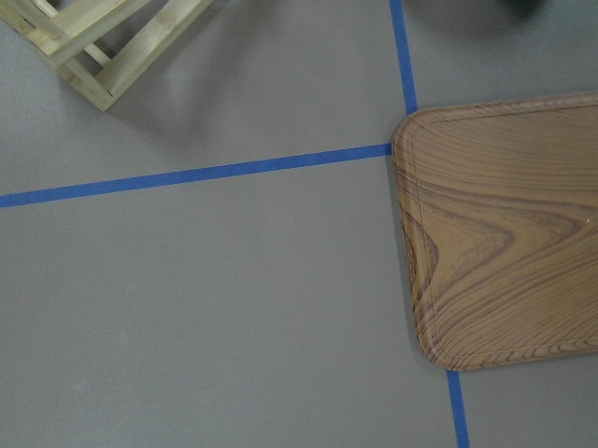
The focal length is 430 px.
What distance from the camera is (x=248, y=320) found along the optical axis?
354 millimetres

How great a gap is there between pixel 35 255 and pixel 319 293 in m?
0.231

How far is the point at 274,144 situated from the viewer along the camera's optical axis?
362 mm

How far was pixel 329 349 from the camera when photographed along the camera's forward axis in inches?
14.00

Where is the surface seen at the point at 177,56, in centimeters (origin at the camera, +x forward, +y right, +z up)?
(36.2, -10.1, 14.2)

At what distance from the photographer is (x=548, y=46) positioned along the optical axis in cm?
37.6

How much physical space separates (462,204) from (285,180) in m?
0.145

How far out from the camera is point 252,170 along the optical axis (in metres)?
0.361

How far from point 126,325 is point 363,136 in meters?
0.248

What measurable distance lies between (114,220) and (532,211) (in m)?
0.341

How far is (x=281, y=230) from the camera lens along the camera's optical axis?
0.359m

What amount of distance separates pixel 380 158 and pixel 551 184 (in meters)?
0.142

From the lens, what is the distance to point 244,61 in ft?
1.195

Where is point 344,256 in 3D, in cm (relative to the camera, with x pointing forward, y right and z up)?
(36.0, 3.7, -2.5)

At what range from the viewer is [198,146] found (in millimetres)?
359

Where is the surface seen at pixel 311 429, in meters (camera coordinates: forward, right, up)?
(0.352, 0.010, -0.165)

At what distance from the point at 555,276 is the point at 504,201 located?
74 millimetres

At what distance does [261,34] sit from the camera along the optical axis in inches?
14.40
